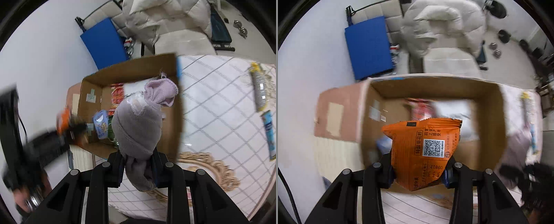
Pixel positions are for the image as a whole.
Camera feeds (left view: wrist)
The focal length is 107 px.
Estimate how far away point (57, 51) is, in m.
0.48
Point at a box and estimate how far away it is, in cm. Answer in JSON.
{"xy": [131, 69], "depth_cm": 26.7}
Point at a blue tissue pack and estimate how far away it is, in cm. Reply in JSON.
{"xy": [101, 124], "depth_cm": 37.7}
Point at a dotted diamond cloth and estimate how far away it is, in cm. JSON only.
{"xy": [215, 107], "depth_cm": 22.7}
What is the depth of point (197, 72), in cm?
25.2
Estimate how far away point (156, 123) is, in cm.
7.8
